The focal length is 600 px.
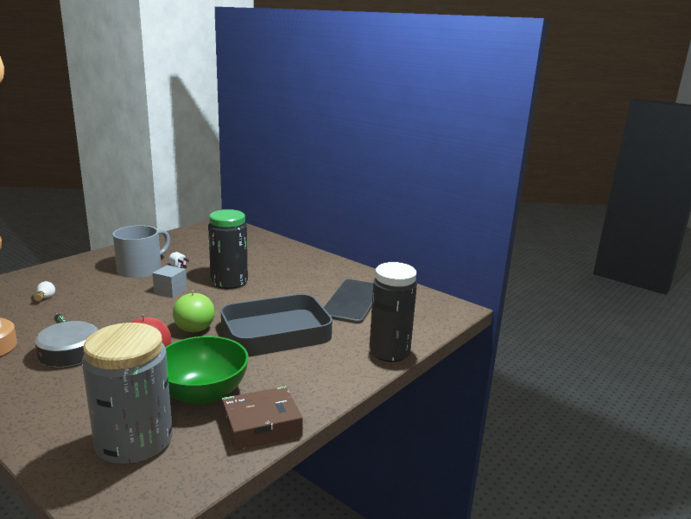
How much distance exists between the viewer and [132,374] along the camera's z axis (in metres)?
0.632

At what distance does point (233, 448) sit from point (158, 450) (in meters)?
0.085

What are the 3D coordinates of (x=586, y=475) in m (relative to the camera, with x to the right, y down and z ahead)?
(0.667, 0.597, 1.653)

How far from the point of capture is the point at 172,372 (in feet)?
2.685

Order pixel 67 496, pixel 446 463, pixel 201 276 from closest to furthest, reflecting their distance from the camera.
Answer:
1. pixel 67 496
2. pixel 201 276
3. pixel 446 463

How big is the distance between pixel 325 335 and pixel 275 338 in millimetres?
83

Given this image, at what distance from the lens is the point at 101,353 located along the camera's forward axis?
0.631 metres

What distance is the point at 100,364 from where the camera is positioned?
0.627 metres

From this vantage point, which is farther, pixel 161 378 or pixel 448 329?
pixel 448 329

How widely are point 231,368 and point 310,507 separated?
819mm

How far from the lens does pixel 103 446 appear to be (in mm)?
666

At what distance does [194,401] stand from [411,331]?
13.04 inches

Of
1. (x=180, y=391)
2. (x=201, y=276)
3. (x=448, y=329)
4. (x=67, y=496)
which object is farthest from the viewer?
(x=201, y=276)

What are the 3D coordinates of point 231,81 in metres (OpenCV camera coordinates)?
(-0.262, -0.410, 1.376)

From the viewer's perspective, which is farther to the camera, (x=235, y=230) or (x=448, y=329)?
(x=235, y=230)

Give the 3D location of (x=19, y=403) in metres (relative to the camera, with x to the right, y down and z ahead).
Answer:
(-0.422, 0.186, 0.771)

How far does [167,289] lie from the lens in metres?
1.071

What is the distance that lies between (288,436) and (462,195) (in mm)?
546

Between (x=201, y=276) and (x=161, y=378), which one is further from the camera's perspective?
(x=201, y=276)

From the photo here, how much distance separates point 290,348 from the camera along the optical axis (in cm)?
92.4

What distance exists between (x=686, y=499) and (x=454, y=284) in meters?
1.024

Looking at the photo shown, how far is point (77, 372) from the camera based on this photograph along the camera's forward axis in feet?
2.764

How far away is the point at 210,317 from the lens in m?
0.948
